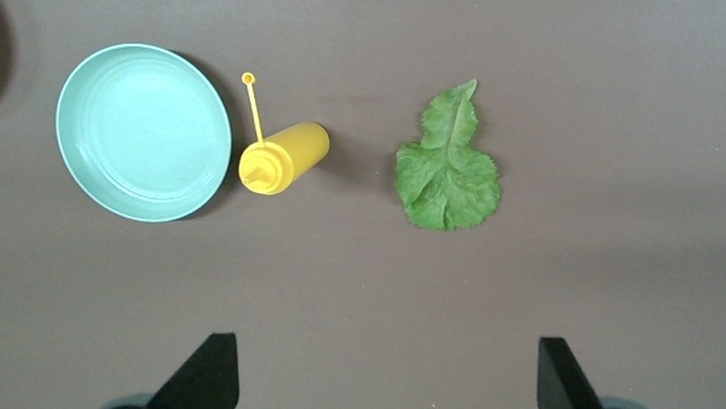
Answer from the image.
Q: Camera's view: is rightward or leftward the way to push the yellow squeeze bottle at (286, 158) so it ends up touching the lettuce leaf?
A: rightward
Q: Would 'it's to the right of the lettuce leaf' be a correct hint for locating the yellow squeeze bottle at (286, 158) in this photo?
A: no
